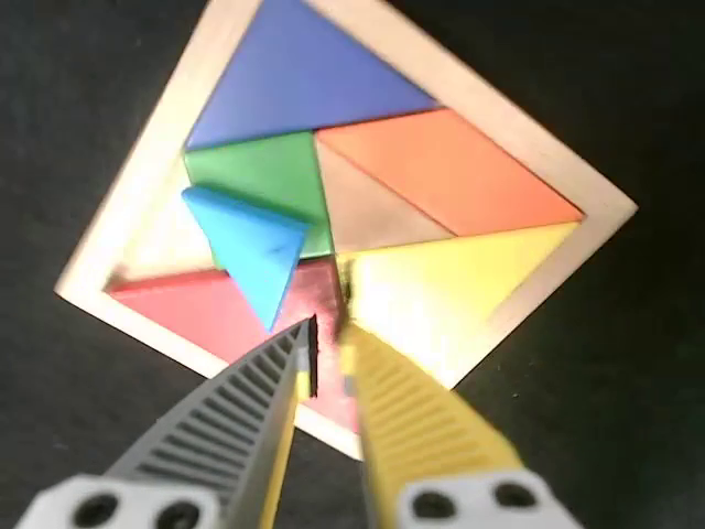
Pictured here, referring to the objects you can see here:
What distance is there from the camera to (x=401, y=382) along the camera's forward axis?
0.102 metres

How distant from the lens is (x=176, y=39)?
126 mm

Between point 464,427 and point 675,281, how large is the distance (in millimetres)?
101

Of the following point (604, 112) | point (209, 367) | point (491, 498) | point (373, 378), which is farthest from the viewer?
point (209, 367)

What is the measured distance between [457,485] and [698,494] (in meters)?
0.172

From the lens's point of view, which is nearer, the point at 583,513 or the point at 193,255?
the point at 193,255

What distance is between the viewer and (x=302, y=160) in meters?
0.130

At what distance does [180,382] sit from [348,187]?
0.303ft

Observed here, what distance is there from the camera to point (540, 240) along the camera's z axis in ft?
0.456

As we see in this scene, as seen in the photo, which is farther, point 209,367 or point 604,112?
point 209,367

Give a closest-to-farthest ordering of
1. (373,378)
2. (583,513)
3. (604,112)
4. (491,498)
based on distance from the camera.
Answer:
(491,498)
(373,378)
(604,112)
(583,513)

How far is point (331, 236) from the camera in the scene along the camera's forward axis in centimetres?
14.0

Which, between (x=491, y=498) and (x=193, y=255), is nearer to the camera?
(x=491, y=498)

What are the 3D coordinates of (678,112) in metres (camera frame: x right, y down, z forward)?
(0.086, -0.037, 0.127)

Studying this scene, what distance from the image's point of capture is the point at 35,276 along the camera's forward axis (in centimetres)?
15.6

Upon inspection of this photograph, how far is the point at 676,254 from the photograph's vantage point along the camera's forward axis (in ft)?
0.475

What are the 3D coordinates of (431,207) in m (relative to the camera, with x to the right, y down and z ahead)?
(0.024, -0.014, 0.135)

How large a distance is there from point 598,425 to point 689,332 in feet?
0.140

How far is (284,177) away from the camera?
0.132m

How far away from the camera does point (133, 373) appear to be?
171 mm

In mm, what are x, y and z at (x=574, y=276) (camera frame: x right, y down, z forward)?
(69, 5, 149)

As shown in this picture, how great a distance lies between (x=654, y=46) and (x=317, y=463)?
0.541ft

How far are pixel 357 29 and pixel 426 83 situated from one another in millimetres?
21
